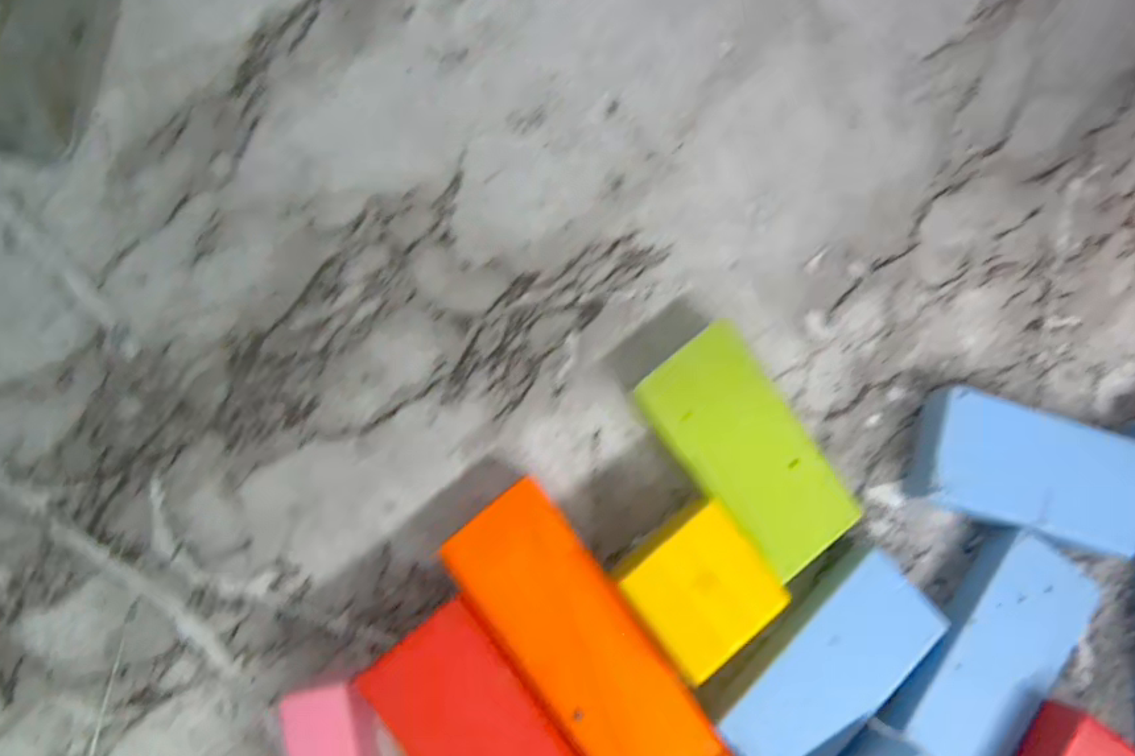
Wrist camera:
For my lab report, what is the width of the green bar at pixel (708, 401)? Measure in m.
0.028 meters.
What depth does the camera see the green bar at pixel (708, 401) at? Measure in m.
0.215 meters.
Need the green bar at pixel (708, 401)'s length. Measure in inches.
2.3 inches.
